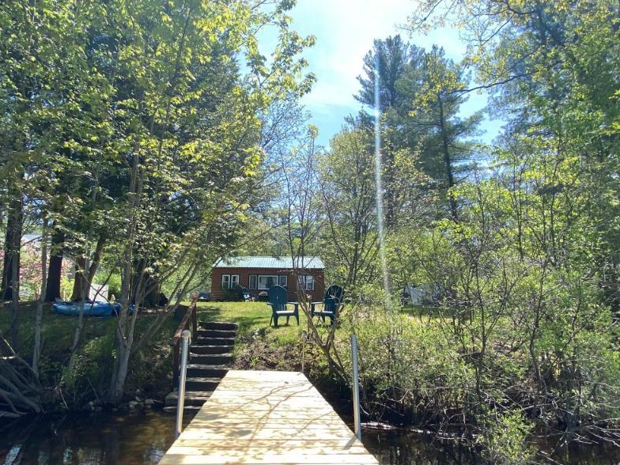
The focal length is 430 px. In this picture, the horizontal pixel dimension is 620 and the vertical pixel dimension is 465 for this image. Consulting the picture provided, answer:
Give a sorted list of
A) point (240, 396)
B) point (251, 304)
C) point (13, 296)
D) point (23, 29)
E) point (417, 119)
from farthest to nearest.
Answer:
point (417, 119), point (251, 304), point (13, 296), point (23, 29), point (240, 396)

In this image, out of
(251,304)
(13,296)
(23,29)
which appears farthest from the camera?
(251,304)

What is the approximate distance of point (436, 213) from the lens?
10557mm

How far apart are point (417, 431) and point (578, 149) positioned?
16.9ft

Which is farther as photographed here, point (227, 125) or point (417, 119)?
point (417, 119)

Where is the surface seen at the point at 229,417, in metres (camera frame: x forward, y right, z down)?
(4.47, -0.87, 1.99)

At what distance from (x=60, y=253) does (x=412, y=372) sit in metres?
6.64

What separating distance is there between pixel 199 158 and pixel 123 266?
8.16ft

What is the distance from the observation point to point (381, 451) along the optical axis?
22.2ft

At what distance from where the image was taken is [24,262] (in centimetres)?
958

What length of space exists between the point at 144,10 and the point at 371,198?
5465 mm

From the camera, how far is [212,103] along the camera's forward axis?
34.1 feet

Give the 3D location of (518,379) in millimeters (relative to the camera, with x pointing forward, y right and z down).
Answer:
(6639, 3151, 2248)

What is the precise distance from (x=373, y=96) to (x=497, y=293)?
737 inches

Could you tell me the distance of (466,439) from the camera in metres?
6.83

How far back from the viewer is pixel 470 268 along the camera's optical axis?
636 cm

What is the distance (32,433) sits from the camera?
6.93 meters

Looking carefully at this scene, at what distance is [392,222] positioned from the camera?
366 inches

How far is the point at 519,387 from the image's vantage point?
6480 millimetres

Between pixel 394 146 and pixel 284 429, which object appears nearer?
pixel 284 429

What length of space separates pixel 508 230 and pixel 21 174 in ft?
24.8

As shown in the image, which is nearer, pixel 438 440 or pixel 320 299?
pixel 438 440

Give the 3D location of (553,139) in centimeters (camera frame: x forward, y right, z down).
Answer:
(640, 344, -130)
